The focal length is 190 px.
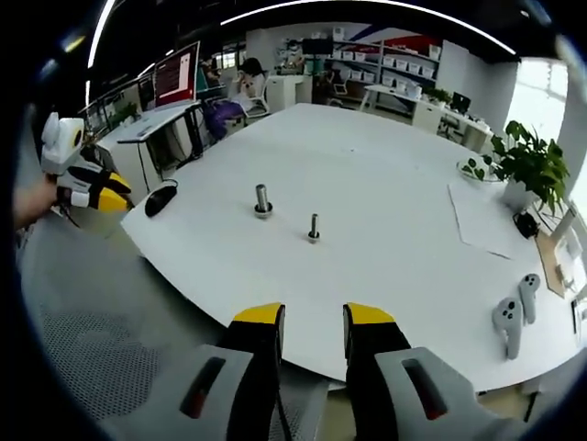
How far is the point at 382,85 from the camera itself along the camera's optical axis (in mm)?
4137

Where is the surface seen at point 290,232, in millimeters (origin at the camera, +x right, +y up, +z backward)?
(-27, -23, -359)

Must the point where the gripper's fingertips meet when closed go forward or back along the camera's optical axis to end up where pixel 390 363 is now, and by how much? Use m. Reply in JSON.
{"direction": "back", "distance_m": 0.078}

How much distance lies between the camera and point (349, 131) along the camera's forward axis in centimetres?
73.6

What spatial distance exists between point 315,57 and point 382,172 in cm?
448.0

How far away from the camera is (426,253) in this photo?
1.056 feet

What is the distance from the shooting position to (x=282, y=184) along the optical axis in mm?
464

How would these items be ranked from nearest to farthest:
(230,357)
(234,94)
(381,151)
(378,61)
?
(230,357) → (381,151) → (234,94) → (378,61)

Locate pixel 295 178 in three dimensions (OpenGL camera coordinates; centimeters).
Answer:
(-2.3, 10.5, -48.1)

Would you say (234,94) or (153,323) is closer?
(153,323)

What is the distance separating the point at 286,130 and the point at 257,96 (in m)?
1.878

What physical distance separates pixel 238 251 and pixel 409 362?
31.9 cm

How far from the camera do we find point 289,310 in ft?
0.844

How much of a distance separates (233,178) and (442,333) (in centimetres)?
57.6

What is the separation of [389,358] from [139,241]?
50.5 centimetres

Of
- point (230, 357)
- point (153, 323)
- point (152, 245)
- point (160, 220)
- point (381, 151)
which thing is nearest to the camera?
point (230, 357)

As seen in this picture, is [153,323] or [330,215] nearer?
[153,323]

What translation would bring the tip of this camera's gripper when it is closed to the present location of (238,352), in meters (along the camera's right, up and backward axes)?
(-0.036, 0.006, 0.070)

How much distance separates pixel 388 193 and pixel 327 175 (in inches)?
6.41

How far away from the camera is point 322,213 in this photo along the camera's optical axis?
394mm

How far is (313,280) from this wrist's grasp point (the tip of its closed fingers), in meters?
0.168

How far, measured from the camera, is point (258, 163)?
54.1 centimetres

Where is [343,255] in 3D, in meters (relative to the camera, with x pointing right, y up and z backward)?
(0.066, -0.060, -0.324)

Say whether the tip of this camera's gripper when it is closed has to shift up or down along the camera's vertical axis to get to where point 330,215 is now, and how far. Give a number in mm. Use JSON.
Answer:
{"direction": "up", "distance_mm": 66}

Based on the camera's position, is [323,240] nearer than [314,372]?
No

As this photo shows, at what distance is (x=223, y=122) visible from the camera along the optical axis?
7.075 ft

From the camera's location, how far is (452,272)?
0.288 meters
